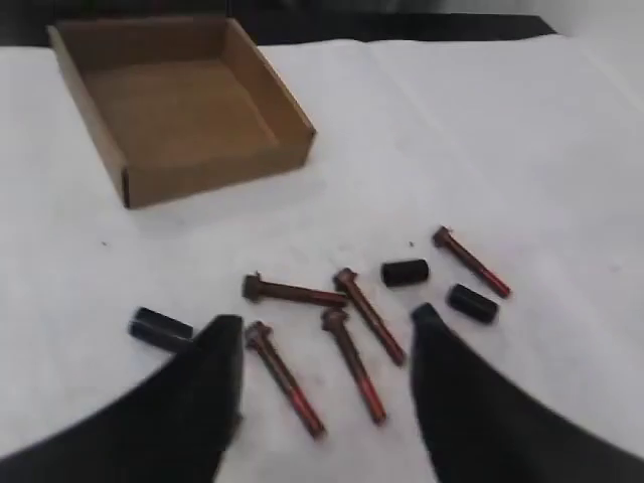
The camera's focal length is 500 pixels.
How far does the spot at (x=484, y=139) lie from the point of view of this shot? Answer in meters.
Maybe 0.539 meters.
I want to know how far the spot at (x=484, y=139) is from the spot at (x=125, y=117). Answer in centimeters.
About 36.0 centimeters.
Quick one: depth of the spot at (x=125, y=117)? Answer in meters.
Estimated at 0.402 meters.
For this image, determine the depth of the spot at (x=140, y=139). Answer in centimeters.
About 39.3 centimeters.
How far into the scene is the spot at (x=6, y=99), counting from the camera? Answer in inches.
15.0 inches, roughly.
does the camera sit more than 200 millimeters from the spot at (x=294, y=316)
yes
